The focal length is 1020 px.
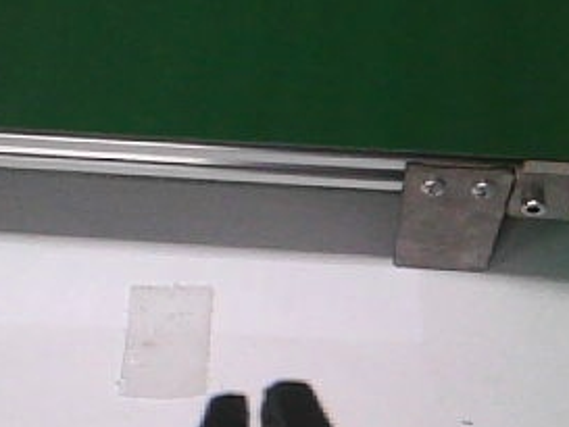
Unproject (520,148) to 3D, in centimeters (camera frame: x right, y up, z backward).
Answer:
(7.4, 2.0, -32.3)

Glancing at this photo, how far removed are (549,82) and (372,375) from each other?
0.386 feet

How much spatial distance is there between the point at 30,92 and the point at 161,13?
0.05m

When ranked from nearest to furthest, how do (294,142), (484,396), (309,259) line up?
(294,142) → (484,396) → (309,259)

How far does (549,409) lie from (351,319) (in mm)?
74

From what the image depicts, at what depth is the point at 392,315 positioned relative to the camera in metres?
0.38

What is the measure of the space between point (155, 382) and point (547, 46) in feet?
0.58

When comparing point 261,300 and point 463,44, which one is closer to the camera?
point 463,44

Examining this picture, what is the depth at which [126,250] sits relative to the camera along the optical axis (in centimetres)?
38.8

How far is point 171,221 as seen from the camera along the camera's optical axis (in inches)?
15.52

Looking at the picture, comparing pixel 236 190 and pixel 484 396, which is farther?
pixel 236 190

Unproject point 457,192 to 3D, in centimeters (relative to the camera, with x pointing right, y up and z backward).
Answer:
(5.6, 0.7, -33.4)

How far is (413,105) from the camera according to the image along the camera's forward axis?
0.33m

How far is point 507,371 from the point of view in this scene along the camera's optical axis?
365mm

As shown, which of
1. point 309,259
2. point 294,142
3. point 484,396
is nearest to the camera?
point 294,142

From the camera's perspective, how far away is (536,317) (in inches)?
14.73

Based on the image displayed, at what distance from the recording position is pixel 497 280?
1.252ft

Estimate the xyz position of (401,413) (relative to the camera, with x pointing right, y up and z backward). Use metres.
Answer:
(0.040, -0.069, -0.358)

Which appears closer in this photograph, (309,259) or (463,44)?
(463,44)

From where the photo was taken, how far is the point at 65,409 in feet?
1.18

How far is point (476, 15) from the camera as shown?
13.77 inches

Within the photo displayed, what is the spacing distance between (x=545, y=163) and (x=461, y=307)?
3.02 inches

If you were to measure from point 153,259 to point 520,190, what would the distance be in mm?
140
